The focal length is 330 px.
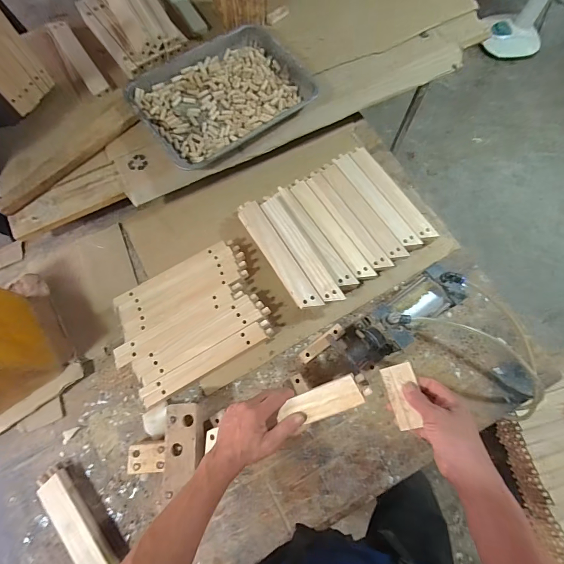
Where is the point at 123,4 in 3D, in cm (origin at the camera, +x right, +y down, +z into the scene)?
(-38.6, -67.6, 80.8)

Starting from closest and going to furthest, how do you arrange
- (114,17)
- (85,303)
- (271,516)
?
1. (271,516)
2. (85,303)
3. (114,17)

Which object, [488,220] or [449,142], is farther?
[449,142]

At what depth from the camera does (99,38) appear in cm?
84.2

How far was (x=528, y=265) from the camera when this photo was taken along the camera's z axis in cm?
143.4

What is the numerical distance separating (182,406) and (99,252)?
420 mm

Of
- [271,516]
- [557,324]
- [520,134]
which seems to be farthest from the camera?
[520,134]

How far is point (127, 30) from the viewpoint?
803 mm

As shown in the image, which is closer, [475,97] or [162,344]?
[162,344]

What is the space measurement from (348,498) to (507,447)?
828mm

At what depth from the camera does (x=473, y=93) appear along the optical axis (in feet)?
5.523

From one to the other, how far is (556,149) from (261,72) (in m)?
1.577

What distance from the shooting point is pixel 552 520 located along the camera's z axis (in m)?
1.014

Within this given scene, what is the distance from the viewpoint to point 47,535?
1.988 ft

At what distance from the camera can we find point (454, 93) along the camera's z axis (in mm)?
1659

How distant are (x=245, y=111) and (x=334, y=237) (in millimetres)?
366

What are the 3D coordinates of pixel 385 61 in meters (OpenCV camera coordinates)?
(0.270, -0.573, 0.863)

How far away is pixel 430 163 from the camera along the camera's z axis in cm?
163.2

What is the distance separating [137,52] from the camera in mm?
786

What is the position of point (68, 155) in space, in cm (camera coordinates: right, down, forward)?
(-47.8, -28.3, 74.3)

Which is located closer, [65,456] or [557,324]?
[65,456]

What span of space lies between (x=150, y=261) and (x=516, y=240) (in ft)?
5.090

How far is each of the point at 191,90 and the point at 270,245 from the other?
17.17 inches
